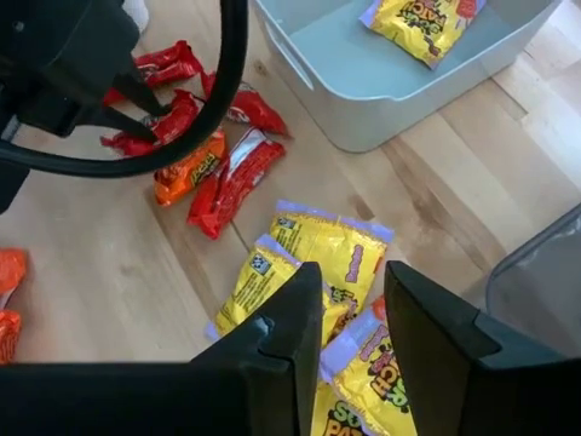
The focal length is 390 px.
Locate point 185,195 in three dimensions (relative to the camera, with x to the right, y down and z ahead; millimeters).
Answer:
(-75, -16, 293)

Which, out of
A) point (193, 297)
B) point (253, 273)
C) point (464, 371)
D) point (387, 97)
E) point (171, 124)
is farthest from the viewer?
point (171, 124)

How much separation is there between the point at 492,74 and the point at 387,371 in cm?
23.2

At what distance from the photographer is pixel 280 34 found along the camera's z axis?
23.2 cm

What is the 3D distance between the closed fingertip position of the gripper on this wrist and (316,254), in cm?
14.3

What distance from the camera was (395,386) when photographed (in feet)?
0.730

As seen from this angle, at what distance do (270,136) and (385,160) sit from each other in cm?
8.8

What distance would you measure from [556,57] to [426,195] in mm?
163

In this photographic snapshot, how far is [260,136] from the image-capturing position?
284mm

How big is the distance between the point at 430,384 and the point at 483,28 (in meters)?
0.321

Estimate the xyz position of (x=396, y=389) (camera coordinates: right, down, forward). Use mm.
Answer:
(61, 98, 222)

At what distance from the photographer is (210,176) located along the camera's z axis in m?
0.282

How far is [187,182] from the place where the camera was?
0.273 meters

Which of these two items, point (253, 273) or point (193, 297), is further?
point (193, 297)

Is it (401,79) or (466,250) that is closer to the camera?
(466,250)

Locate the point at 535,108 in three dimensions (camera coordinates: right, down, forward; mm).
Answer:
(186, -83, 283)

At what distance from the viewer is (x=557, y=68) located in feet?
0.955

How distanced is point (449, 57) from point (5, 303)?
36.3 cm

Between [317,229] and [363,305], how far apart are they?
0.057 metres

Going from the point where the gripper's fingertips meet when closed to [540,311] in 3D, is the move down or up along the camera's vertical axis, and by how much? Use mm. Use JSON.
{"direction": "down", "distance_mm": 42}

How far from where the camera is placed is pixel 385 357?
0.754ft

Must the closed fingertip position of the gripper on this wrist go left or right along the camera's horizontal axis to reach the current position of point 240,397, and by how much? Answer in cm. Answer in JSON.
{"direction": "left", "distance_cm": 2.5}

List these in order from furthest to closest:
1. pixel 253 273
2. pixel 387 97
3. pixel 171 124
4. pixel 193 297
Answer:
pixel 171 124 > pixel 193 297 > pixel 253 273 > pixel 387 97

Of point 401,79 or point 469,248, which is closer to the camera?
point 469,248

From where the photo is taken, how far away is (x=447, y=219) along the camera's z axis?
265 millimetres

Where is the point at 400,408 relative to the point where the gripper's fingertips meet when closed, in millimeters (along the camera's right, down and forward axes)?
(41, 89, 108)

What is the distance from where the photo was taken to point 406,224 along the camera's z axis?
0.877ft
